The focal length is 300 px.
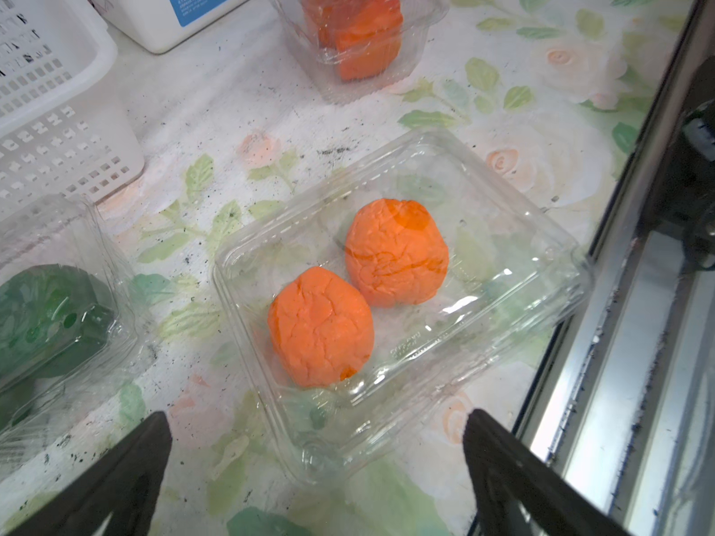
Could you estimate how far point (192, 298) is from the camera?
0.218m

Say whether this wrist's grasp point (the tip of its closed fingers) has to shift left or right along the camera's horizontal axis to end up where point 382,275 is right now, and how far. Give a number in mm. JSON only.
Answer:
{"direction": "right", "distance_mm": 25}

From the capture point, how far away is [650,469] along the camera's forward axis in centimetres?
18.0

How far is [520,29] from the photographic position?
0.338 metres

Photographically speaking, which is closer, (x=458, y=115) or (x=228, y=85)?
(x=458, y=115)

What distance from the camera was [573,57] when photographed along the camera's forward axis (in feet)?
1.033

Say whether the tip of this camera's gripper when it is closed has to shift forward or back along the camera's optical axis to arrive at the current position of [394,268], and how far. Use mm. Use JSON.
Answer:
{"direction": "forward", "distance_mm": 87}

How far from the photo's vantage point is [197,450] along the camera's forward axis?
179mm

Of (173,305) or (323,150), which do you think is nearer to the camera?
(173,305)

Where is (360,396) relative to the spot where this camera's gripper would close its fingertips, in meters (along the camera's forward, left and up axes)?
(0.096, -0.012, -0.027)

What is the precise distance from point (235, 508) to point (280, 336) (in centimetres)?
9.6

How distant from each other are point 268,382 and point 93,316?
0.120 meters

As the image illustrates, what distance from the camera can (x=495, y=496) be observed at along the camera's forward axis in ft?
0.295

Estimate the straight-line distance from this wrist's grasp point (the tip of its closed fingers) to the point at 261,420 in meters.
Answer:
0.111

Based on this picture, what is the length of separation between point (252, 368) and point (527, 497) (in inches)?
6.51

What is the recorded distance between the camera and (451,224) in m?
0.240

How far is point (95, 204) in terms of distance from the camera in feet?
0.828

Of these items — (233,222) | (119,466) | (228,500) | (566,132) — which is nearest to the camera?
(119,466)

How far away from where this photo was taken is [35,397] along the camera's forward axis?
0.509ft

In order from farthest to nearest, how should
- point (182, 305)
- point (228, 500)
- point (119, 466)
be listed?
point (182, 305)
point (228, 500)
point (119, 466)

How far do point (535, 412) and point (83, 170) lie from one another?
36.2 centimetres

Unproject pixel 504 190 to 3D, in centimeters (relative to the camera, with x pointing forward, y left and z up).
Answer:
(25.2, -11.3, 5.7)

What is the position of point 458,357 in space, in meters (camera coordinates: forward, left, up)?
(0.201, -0.062, -0.052)

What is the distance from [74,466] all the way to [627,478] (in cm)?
32.1

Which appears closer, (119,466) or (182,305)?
(119,466)

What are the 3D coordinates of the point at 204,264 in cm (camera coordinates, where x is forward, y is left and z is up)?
(23.0, 12.5, 0.3)

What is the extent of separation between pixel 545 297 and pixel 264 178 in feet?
0.765
